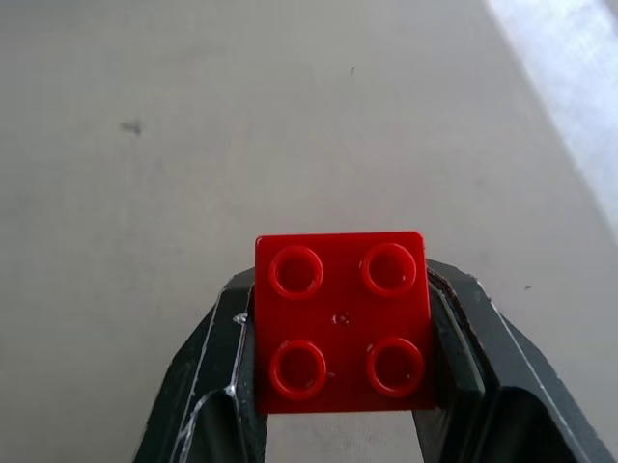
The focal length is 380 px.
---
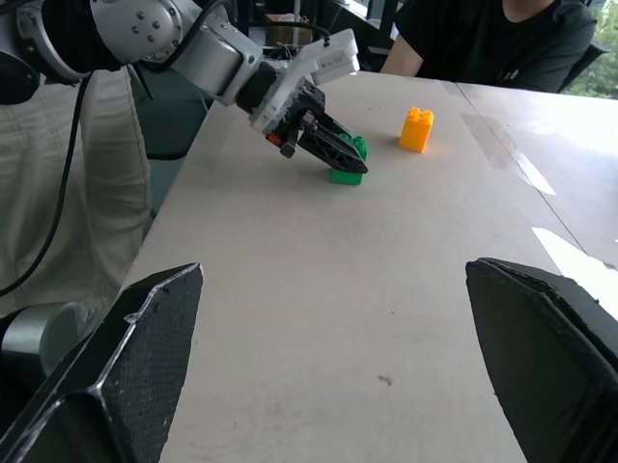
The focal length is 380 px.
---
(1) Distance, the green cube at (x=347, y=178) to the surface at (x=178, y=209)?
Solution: 0.163 meters
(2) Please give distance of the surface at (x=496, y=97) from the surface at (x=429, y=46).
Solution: 0.323 meters
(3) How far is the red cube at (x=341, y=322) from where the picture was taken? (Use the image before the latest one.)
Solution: 0.069 meters
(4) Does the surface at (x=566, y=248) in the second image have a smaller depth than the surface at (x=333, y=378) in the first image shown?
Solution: no
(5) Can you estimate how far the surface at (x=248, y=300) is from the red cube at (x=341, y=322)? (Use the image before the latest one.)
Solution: 0.018 meters
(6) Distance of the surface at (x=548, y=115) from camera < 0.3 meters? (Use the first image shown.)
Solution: yes
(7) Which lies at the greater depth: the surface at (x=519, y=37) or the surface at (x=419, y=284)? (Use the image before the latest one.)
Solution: the surface at (x=519, y=37)
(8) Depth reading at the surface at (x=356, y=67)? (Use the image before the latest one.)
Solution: 0.176 meters
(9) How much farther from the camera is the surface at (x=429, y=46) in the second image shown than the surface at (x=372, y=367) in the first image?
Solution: 0.814 meters
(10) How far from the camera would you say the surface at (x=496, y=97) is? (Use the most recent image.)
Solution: 0.632 meters
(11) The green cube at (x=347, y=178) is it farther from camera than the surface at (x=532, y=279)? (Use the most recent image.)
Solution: yes
